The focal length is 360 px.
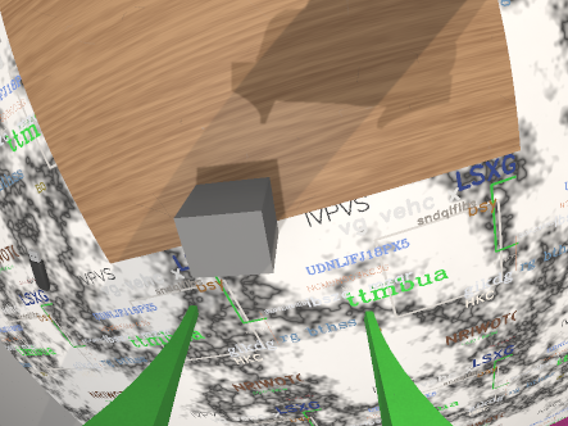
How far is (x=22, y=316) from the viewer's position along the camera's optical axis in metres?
0.359

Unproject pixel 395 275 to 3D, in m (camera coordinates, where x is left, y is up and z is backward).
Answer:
(-0.092, -0.053, -0.289)

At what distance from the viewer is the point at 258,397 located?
0.382 meters

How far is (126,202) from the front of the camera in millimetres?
270

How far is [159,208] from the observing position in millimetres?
271

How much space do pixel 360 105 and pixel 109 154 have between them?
188mm

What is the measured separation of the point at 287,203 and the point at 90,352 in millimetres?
314

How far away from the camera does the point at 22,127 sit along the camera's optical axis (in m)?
0.245

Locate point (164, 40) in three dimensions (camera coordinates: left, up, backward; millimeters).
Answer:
(80, 112, -211)

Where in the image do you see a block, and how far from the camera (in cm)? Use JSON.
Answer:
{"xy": [228, 229], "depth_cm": 21.5}

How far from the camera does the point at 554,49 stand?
0.192 meters

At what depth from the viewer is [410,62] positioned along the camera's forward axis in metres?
0.209

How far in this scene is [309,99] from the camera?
8.89 inches

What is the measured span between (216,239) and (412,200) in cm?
14.3

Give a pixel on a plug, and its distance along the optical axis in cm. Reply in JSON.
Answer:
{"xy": [39, 270], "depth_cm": 30.6}
